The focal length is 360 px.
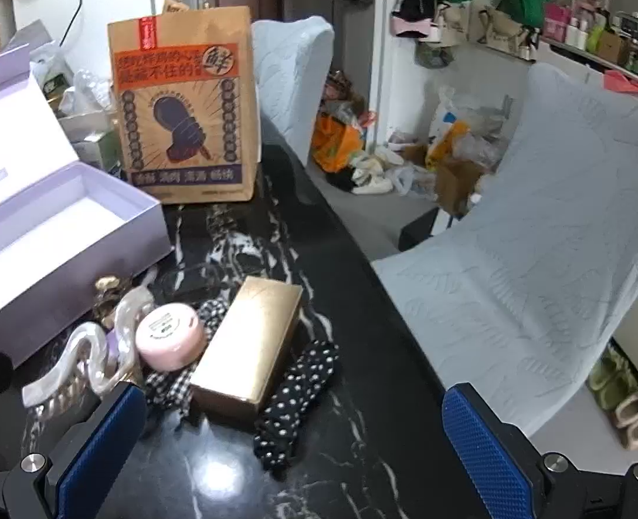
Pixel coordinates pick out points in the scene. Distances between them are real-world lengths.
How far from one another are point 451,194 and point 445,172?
0.477ft

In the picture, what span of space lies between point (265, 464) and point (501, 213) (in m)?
0.689

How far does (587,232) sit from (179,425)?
0.698 meters

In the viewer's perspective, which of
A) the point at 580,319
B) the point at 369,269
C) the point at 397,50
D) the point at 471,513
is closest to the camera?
the point at 471,513

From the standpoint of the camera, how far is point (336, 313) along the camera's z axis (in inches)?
11.79

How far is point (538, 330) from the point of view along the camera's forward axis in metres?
0.590

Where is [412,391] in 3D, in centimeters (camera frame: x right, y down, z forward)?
(6.9, 9.5, 24.4)

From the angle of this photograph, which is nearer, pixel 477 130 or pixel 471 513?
pixel 471 513

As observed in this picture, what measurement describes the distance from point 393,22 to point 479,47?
66.0 centimetres

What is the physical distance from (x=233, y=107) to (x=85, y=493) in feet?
1.223

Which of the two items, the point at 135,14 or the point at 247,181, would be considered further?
the point at 135,14

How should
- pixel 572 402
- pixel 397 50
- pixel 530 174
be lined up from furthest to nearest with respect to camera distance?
pixel 397 50 → pixel 572 402 → pixel 530 174

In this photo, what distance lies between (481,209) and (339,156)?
1.362 m

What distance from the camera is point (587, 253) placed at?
1.755 ft

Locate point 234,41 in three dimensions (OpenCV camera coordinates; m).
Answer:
(-0.081, -0.222, 0.311)

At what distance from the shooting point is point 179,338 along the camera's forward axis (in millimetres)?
218

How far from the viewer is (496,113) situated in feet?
6.117

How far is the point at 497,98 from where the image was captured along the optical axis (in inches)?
72.84

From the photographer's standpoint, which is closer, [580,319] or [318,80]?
[580,319]

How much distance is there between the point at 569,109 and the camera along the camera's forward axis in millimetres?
556

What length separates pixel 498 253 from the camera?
691 millimetres

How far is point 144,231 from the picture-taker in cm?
31.6

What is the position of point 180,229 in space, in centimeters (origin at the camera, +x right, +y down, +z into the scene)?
(-15.4, -3.4, 38.4)
